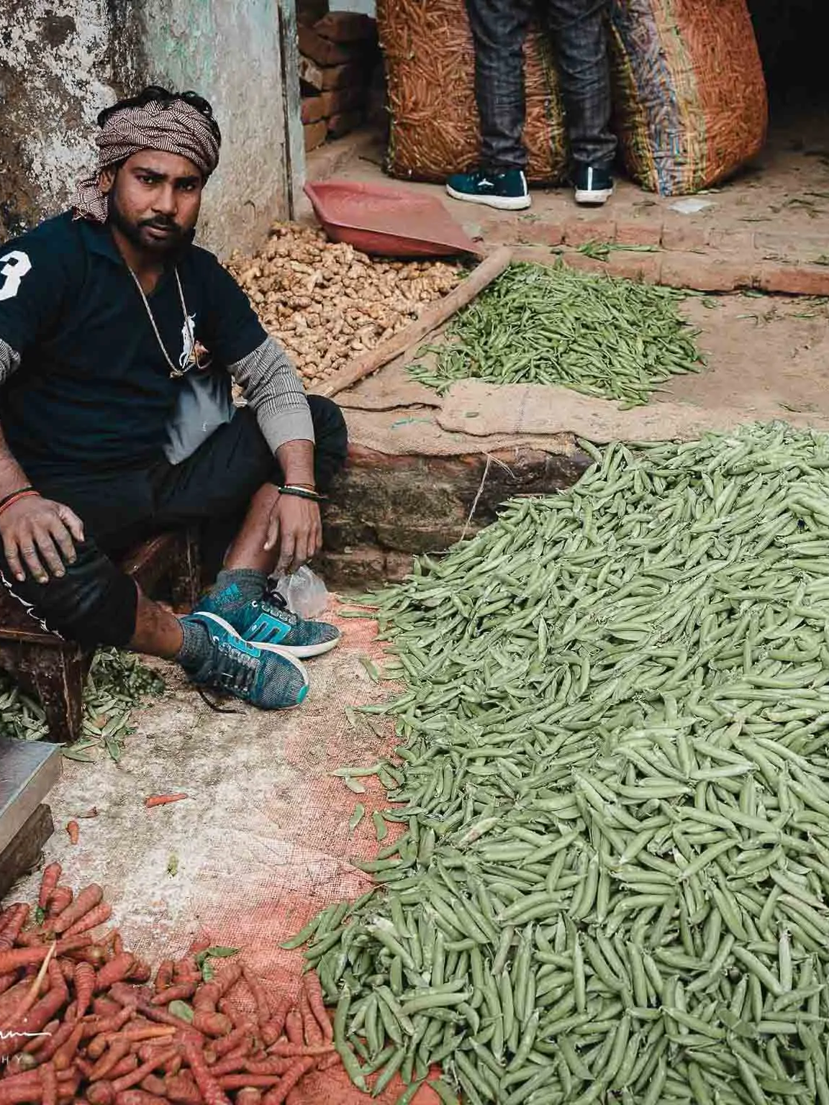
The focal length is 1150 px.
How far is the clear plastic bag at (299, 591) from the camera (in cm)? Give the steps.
Edges: (289, 573), (319, 617)
Physical span ≈ 17.1 cm
Span in pixels = sqrt((319 - 289)^2 + (617 - 573)^2) = 53 px
Distance from the camera = focal length * physical span / span in pixels = 1150 * 17.1 / 53 = 371.0 cm
